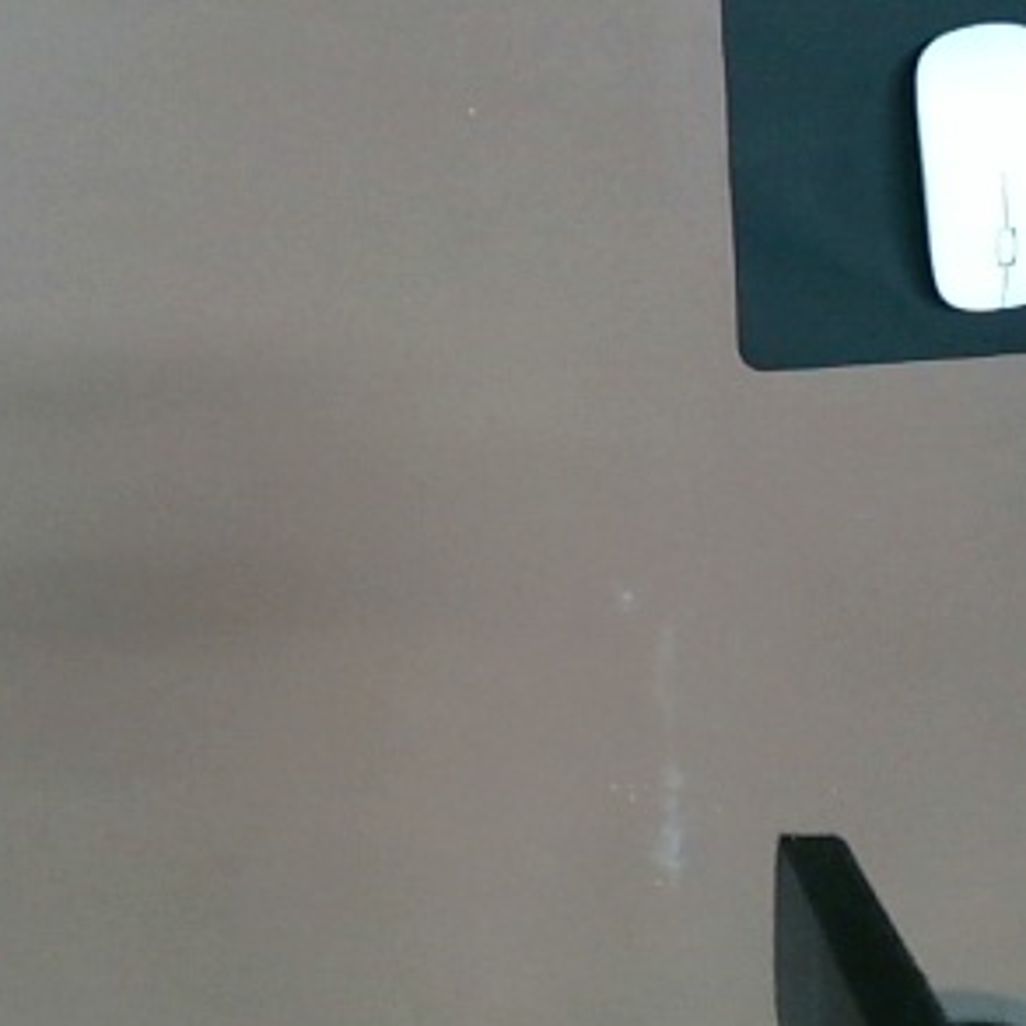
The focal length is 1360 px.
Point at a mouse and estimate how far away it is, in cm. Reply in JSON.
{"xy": [996, 127], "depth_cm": 52.1}
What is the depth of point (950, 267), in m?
0.534
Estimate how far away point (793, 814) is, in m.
0.600
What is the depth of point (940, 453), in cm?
56.6
